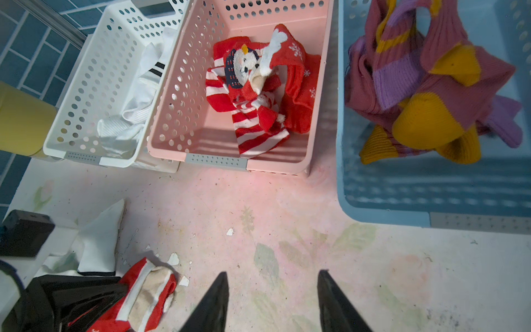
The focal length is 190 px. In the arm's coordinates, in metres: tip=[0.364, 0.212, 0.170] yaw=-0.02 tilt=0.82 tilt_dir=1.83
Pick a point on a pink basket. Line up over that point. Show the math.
Pink basket: pixel (172, 101)
Going straight down, the gripper lands at: (302, 253)
Error right in the picture ≈ -0.167 m
Error up in the picture ≈ 0.190 m
Picture right, in the arm's axes = (cos(yaw), sin(yaw)) = (cos(-0.02), sin(-0.02)) = (1.000, -0.020)
Picture up, in the arm's axes = (-sin(yaw), cos(yaw)) = (0.020, 1.000)
Move = error right × picture right + error up × picture up = -0.167 × (1.000, -0.020) + 0.190 × (0.020, 1.000) = (-0.163, 0.193) m
Goal = tip + move = (0.364, 0.212) + (-0.163, 0.193) = (0.201, 0.405) m
Length of the move = √((-0.163)² + 0.193²) = 0.253 m
Already lined up (within 0.02 m)? 0.253 ≥ 0.02, so no
